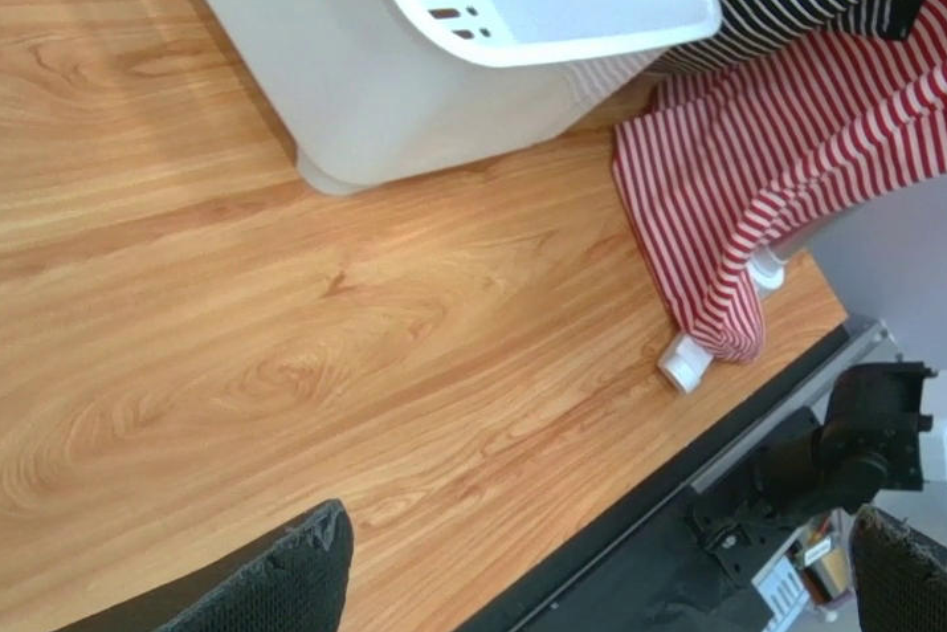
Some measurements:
Is the white bin located at (435, 37) less than 130 mm from the gripper's fingertips? Write 1 for yes and 0 for no. 0
